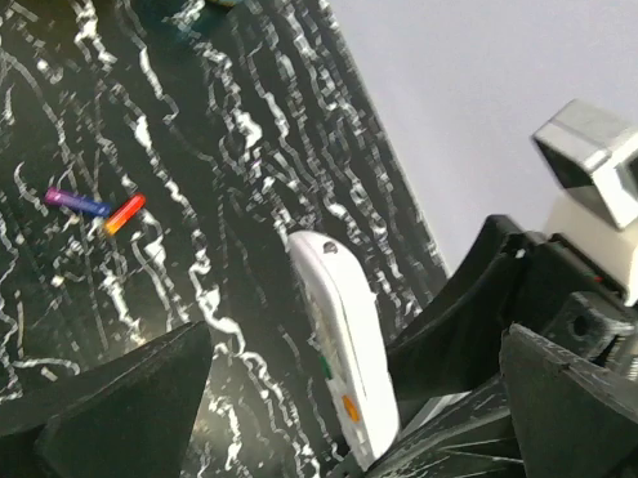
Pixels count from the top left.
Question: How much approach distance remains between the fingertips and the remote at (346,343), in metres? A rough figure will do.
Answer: 0.01 m

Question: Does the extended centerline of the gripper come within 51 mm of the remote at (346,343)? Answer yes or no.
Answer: yes

